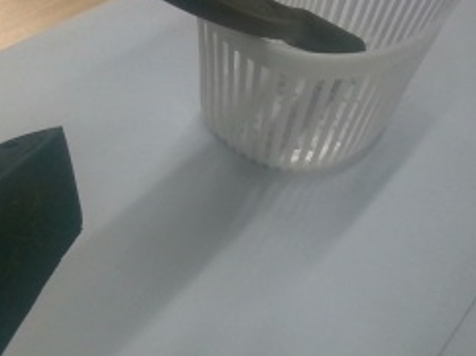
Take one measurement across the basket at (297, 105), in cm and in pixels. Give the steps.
True size ≈ 10.0 cm
Opposite edges: (201, 58), (421, 58)
Size in pixels = 421 - 201 = 220 px
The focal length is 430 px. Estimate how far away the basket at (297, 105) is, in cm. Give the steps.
Depth = focal length × true size / size in pixels = 430 × 10.0 / 220 = 19.5 cm
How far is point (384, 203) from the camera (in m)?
0.240
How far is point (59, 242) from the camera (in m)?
0.080
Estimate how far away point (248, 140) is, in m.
0.223
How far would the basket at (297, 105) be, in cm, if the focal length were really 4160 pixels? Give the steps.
Depth = focal length × true size / size in pixels = 4160 × 10.0 / 220 = 189.1 cm
